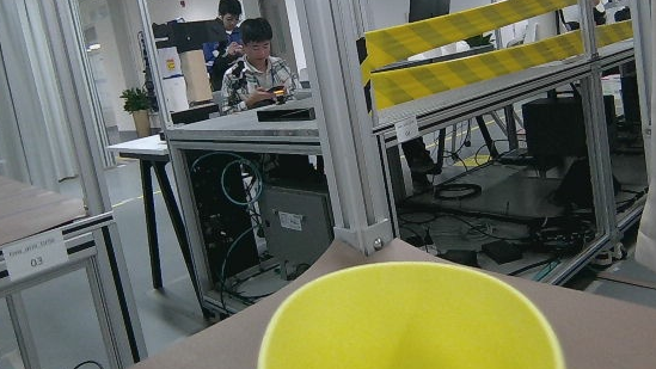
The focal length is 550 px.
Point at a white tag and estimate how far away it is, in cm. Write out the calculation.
Location: (36, 253)
Opposite edges: (30, 238), (41, 270)
Span in pixels = √((41 - 30)² + (270 - 238)²) = 34 px
True span ≈ 5.1 cm
Depth = focal length × true span / span in pixels = 550 × 5.1 / 34 = 82.5 cm
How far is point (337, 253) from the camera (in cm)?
43.9
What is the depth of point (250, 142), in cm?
174.7
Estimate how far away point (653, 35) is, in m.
0.80
